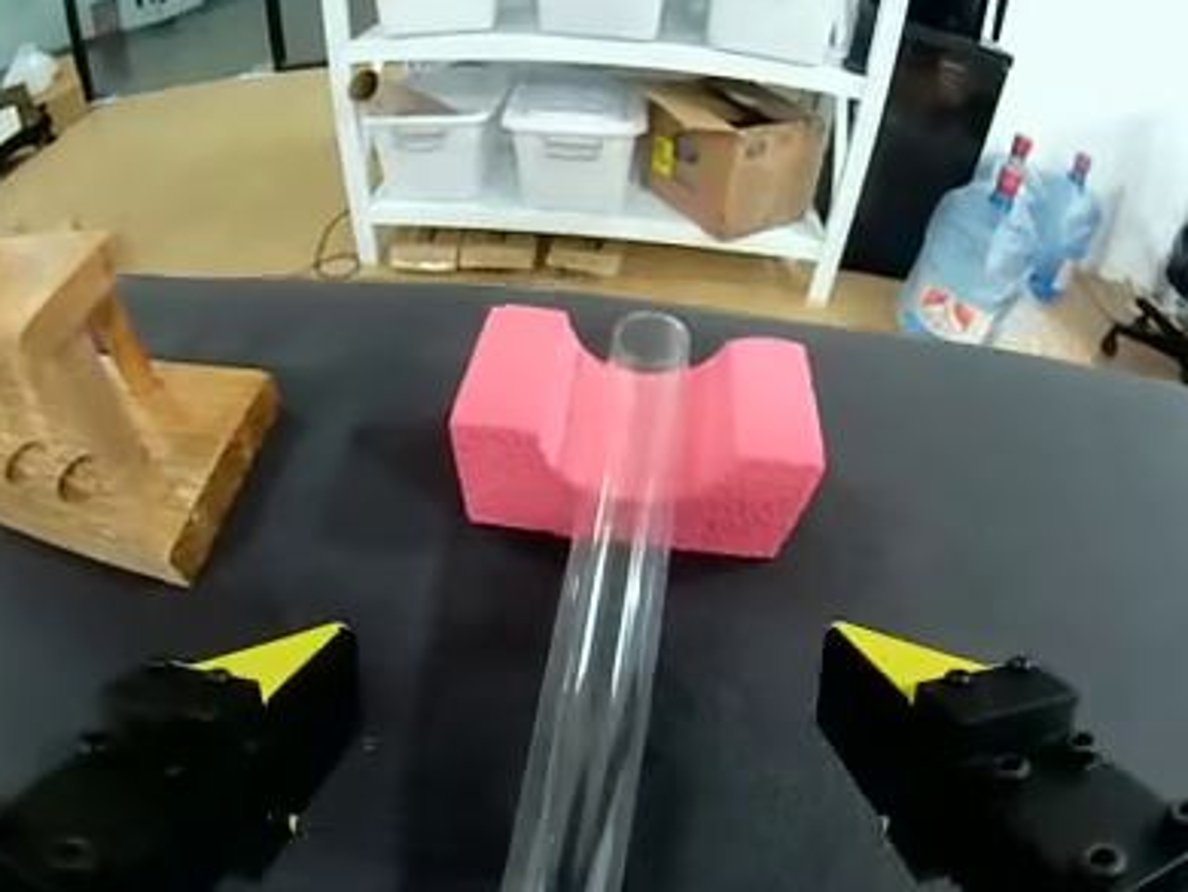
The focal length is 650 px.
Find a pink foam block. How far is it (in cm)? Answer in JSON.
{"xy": [729, 446], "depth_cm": 13.7}
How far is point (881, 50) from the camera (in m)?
1.070
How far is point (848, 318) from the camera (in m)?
1.493
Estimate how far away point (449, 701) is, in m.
0.128
